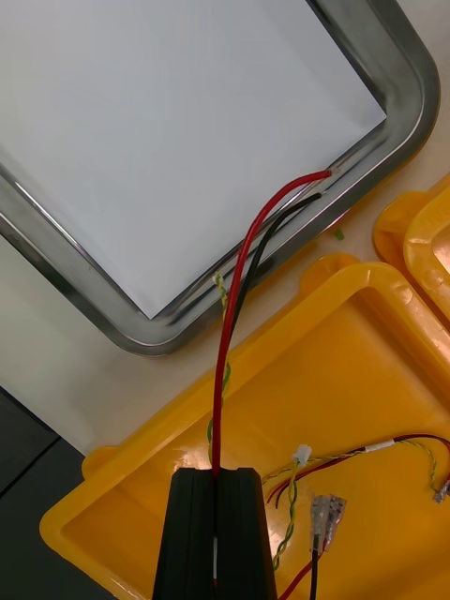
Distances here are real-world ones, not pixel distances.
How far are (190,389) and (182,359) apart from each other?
0.03 meters

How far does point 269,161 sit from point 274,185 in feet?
0.05

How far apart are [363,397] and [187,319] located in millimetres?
155

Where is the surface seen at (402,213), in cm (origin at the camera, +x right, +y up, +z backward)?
(11.9, 5.5, -23.5)

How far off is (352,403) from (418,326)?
11.3 centimetres

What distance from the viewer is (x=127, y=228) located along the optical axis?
26.0 centimetres

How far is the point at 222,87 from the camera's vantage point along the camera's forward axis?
231 millimetres

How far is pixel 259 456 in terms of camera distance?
1.032 feet

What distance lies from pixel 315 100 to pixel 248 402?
0.730 ft

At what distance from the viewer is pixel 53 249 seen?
249 mm

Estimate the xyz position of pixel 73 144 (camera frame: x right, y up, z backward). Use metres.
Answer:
(-0.096, 0.103, -0.245)

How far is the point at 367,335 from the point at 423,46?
0.598 feet

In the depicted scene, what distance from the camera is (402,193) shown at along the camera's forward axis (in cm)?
24.9

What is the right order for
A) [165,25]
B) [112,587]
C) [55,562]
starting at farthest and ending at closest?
1. [55,562]
2. [112,587]
3. [165,25]

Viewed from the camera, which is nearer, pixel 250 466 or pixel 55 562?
pixel 250 466

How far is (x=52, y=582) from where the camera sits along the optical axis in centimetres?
57.4

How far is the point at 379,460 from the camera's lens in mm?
312

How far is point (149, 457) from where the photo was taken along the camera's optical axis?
242mm

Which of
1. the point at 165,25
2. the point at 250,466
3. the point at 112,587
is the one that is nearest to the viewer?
the point at 165,25

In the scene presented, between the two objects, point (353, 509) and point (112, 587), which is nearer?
point (112, 587)

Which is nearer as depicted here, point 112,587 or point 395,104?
point 395,104

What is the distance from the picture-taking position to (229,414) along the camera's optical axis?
0.30 metres

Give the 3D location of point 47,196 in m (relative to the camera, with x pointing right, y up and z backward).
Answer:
(-0.118, 0.072, -0.256)
